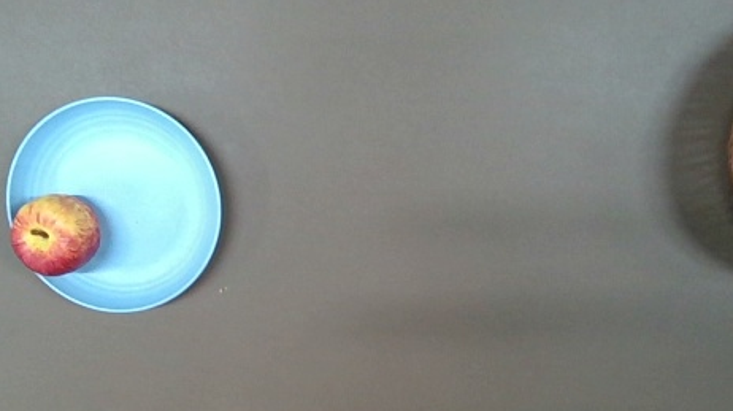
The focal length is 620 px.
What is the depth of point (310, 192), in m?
0.588
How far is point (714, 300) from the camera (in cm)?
61.3
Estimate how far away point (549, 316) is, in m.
0.617
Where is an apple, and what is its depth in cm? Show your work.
Position in the image: (54, 232)
Endpoints: (11, 234), (99, 234)
Size in pixels = 99 - 11 = 88 px
Physical size ≈ 7.3 cm
Depth = focal length × physical size / size in pixels = 620 × 7.3 / 88 = 51.4 cm
